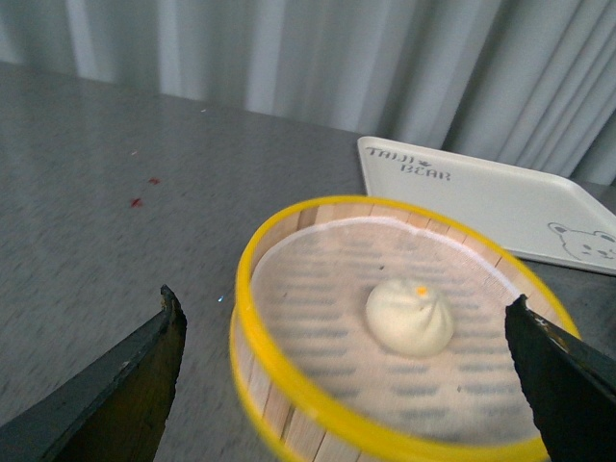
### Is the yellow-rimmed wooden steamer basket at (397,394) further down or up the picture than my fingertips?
Down.

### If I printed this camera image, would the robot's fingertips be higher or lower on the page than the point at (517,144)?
Lower.

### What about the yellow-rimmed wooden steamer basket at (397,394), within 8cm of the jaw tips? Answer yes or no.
No.

